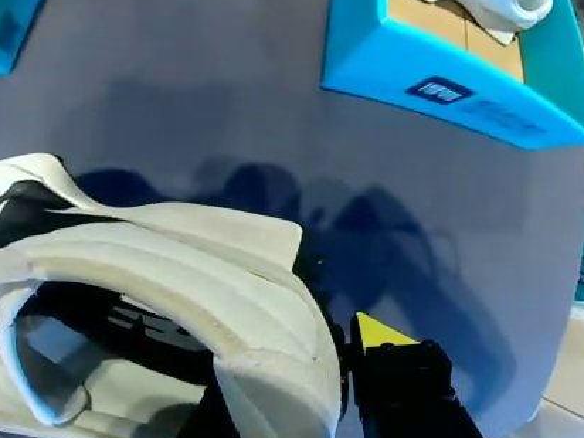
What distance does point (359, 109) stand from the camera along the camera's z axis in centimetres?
30.8

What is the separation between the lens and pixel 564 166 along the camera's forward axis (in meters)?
0.404

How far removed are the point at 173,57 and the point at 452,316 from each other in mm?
476

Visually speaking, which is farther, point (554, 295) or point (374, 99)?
point (554, 295)

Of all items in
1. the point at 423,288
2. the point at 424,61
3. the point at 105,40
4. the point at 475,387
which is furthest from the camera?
the point at 475,387

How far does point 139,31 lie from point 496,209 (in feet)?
1.714

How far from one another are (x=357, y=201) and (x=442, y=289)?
0.173 meters

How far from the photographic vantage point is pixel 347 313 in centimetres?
32.4

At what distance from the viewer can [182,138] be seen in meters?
0.275

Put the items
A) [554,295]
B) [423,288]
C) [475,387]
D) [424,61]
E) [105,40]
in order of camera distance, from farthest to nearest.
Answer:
[554,295] > [475,387] > [423,288] > [105,40] > [424,61]

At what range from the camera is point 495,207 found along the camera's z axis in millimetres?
361

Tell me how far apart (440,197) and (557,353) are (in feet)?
1.981

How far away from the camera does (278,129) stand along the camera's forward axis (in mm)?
293

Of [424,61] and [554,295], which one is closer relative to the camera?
[424,61]

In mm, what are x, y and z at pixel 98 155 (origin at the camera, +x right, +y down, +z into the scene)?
(-203, -62, 257)

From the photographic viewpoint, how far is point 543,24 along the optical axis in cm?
28.7

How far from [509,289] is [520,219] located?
4.70 inches

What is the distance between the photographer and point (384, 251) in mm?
327

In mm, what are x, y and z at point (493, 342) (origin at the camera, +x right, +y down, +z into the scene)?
(331, 216, 387)

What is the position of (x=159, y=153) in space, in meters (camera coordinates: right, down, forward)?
(-0.133, -0.062, 0.271)

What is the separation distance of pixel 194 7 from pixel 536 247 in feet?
2.061

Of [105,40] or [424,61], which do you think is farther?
[105,40]

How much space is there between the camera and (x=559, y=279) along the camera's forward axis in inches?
16.70
